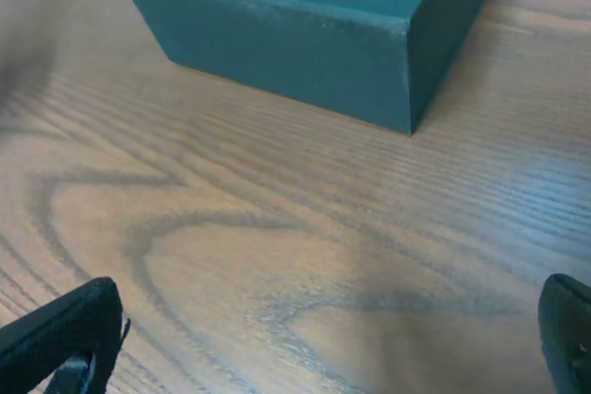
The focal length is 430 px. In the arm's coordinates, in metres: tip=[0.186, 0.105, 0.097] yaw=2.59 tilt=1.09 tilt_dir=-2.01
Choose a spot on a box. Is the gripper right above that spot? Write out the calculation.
Box: at (314, 7)
Where the gripper would land: (379, 391)
Offset right in the picture ~ -0.010 m
Offset up in the picture ~ 0.156 m
Picture right, in the arm's axes = (cos(yaw), sin(yaw)) = (cos(2.59), sin(2.59)) = (-0.852, 0.524)
Picture up, in the arm's axes = (-sin(yaw), cos(yaw)) = (-0.524, -0.852)
Move = offset right * picture right + offset up * picture up = -0.010 * (-0.852, 0.524) + 0.156 * (-0.524, -0.852) = (-0.073, -0.138) m
Target = tip + move = (0.186, 0.105) + (-0.073, -0.138) = (0.113, -0.033) m
Length of the move = sqrt((-0.073)**2 + (-0.138)**2) = 0.156 m
Lined up (within 0.02 m)? 0.156 >= 0.02, so no
